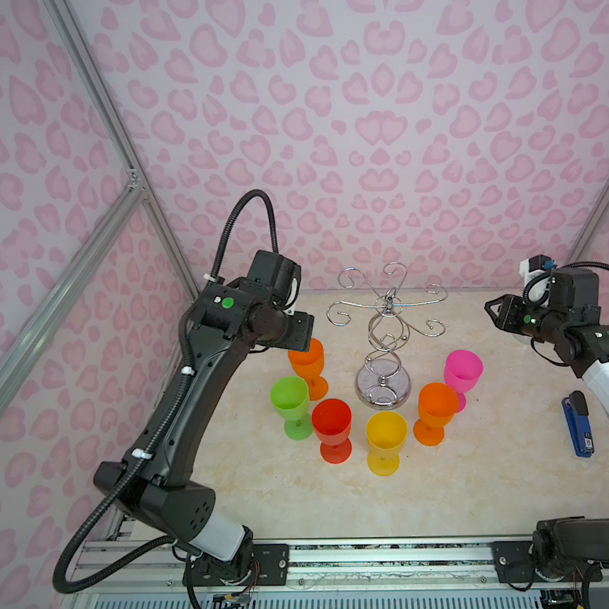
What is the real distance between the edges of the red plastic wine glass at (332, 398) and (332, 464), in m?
0.193
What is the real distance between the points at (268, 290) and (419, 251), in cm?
71.8
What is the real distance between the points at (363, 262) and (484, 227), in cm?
36.6
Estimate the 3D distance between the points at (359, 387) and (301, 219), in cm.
49.2
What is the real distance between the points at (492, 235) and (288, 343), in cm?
75.3
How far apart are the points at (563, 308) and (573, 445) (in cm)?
48.6
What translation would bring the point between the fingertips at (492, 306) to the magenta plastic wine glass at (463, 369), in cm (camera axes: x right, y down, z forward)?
-3.0, 14.4, 11.3
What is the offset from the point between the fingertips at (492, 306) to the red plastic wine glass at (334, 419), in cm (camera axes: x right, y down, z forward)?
-32.7, 23.6, 1.0
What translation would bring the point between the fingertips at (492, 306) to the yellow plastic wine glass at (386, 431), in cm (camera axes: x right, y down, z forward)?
-21.6, 26.6, 2.9
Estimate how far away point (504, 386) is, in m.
1.008
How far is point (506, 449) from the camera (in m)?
0.912
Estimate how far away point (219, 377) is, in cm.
45.7
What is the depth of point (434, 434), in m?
0.925
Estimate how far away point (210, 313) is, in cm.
47.1
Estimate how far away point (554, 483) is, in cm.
84.9
